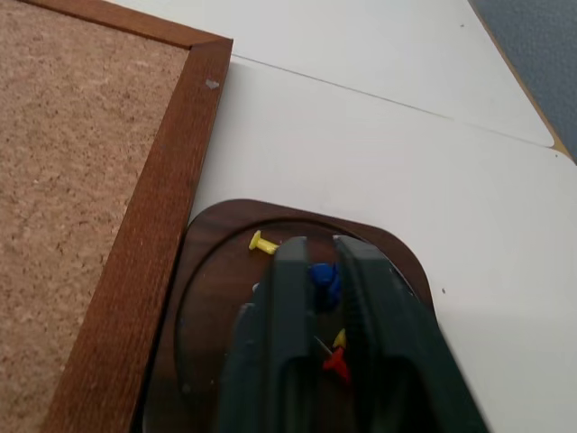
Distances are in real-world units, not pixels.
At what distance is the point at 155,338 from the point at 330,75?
0.189m

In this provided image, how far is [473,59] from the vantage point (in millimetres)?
316

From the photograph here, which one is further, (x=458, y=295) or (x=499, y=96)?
(x=499, y=96)

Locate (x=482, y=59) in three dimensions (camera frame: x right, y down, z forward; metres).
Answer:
(0.183, -0.145, 0.325)

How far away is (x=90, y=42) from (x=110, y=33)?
0.039 ft

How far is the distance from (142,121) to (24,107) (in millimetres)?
40

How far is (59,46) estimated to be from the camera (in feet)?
0.492

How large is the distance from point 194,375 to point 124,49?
0.144 metres

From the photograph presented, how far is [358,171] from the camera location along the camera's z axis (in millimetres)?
180

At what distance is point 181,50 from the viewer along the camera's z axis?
6.77 inches

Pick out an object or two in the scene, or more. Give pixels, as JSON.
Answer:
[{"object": "tray", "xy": [396, 261]}]

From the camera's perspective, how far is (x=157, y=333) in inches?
3.86

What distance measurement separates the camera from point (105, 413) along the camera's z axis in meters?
0.082

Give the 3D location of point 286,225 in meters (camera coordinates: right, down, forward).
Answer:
(0.001, 0.004, 0.132)

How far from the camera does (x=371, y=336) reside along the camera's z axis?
0.061 meters

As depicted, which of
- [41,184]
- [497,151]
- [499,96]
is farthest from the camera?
[499,96]

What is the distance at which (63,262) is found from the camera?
101 mm

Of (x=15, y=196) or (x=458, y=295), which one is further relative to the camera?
(x=458, y=295)
